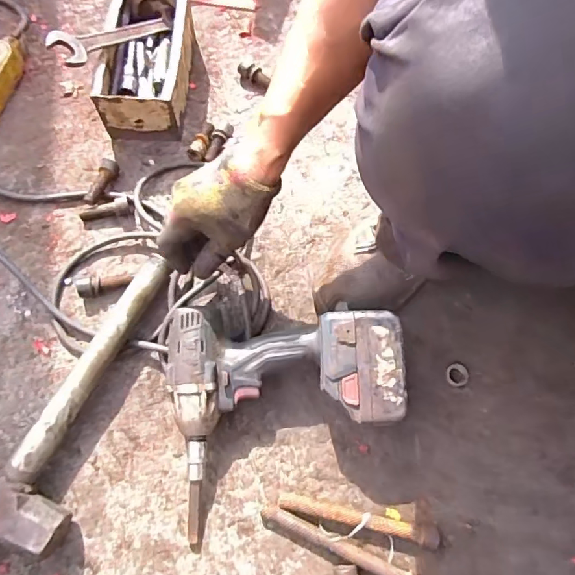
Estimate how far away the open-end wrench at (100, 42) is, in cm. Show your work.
Opposite edges: (44, 44), (170, 29)
Real span across the line of sight ≈ 16.7 cm
Span in pixels = √((170 − 44)² + (44 − 29)²) = 127 px
Focal length ≈ 460 px
Distance = focal length × real span / span in pixels = 460 × 16.7 / 127 = 60.5 cm
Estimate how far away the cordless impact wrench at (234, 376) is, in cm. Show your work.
Opposite edges: (168, 393), (407, 393)
Real span across the line of sight ≈ 25.1 cm
Span in pixels = 407 − 168 = 239 px
Distance = focal length × real span / span in pixels = 460 × 25.1 / 239 = 48.3 cm
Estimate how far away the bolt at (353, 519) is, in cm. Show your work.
Opposite edges: (278, 497), (440, 540)
Real span across the line of sight ≈ 17.5 cm
Span in pixels = √((440 − 278)² + (540 − 497)²) = 168 px
Distance = focal length × real span / span in pixels = 460 × 17.5 / 168 = 47.9 cm
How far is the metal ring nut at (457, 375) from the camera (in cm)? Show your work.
Opposite edges: (457, 362), (457, 388)
Real span across the line of sight ≈ 3.0 cm
Span in pixels = 388 − 362 = 26 px
Distance = focal length × real span / span in pixels = 460 × 3.0 / 26 = 53.1 cm
